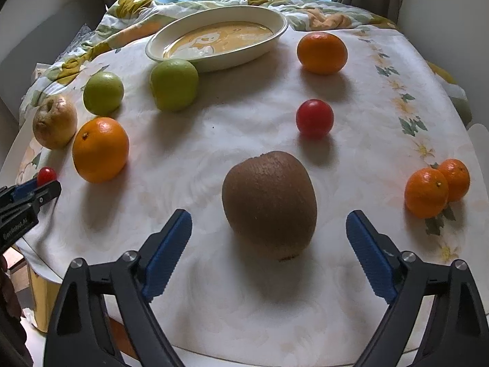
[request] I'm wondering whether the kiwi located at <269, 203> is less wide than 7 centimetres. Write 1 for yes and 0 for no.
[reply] 1
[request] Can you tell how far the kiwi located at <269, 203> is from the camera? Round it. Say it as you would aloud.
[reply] ten centimetres
